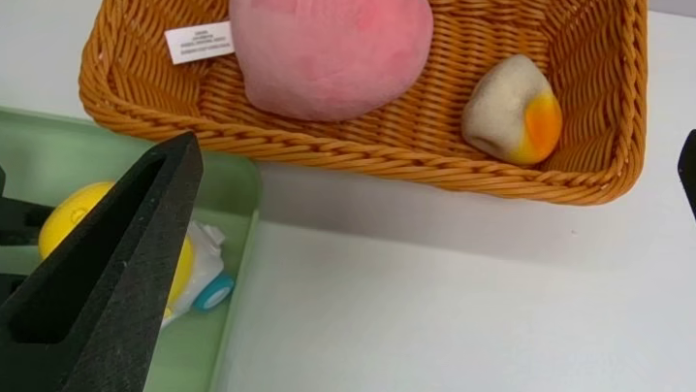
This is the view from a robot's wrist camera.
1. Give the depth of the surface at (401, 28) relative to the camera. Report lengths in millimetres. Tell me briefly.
Roughly 343 millimeters.
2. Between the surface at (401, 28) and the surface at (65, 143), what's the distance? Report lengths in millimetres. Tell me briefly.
About 233 millimeters apart.
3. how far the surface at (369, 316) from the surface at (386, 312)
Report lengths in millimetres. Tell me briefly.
Estimated: 10 millimeters.
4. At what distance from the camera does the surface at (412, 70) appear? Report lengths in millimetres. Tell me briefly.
Around 357 millimeters.
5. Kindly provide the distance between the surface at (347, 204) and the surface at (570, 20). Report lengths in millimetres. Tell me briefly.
About 190 millimeters apart.
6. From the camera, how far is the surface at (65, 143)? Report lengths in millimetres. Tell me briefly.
Depth: 418 millimeters.
